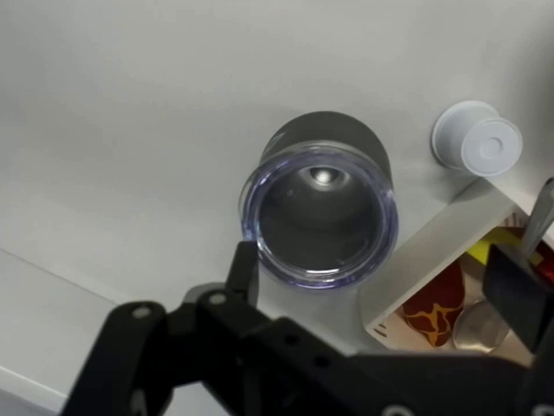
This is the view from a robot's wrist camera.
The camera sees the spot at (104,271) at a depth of 38.7 cm.
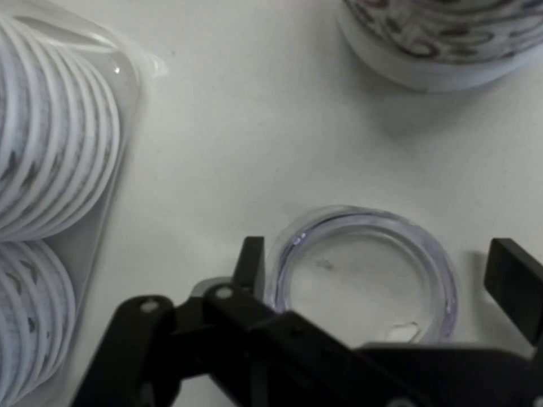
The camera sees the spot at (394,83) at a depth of 16.3 cm.
